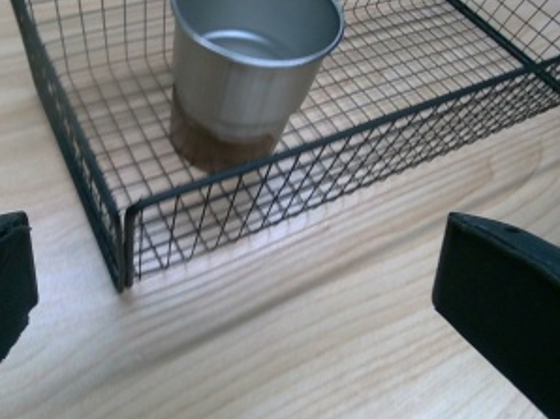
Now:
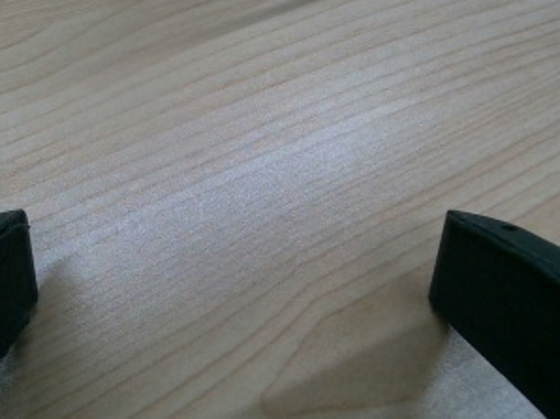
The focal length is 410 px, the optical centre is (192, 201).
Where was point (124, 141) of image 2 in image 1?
out of view
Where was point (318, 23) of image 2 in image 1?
[249, 342]
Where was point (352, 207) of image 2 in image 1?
out of view
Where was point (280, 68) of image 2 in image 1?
[219, 389]
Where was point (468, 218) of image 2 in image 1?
on the gripper
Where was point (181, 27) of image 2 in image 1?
[149, 344]
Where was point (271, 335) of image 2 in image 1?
out of view
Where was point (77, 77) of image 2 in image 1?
[70, 397]
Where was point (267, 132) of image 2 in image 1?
out of view
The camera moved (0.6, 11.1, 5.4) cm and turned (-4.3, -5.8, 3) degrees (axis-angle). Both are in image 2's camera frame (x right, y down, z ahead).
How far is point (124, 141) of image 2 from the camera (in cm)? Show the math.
In image 1: out of view, so can't triangulate
Depth ≈ 11.8 cm
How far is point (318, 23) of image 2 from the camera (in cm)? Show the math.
In image 1: (249, 342)
Lens distortion: small
Corrected for the turn = (249, 342) rotated by (4.3, 5.8, -3) degrees = (297, 307)
Parallax in y = 307 - 23 = 284 px
Pixels from centre = 307 - 201 = 106 px
Depth = (focal length * move down - pixels from centre * move ahead) / parallax = (410 * 11.1 - 106 * 5.4) / 284 = (4551 - 572.4) / 284 = 3978.6 / 284 = 14.0 cm
